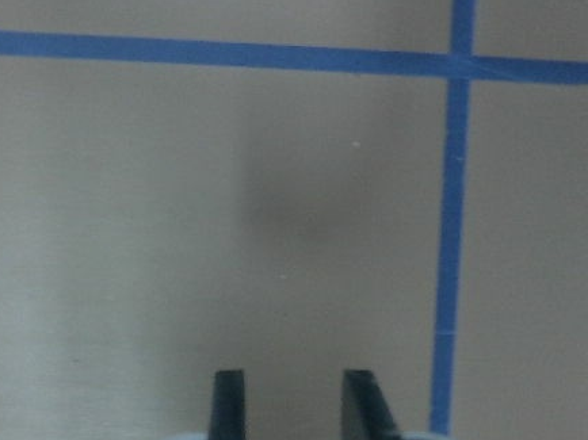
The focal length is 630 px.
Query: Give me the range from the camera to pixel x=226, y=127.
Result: It's 27.1 cm away.
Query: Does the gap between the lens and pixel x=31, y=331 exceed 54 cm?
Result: no
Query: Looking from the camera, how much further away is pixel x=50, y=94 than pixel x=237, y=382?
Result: About 11.5 cm further away.
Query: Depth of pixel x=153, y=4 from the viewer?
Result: Maybe 26.3 cm.
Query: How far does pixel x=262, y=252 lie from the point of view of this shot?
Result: Somewhere near 27.7 cm.
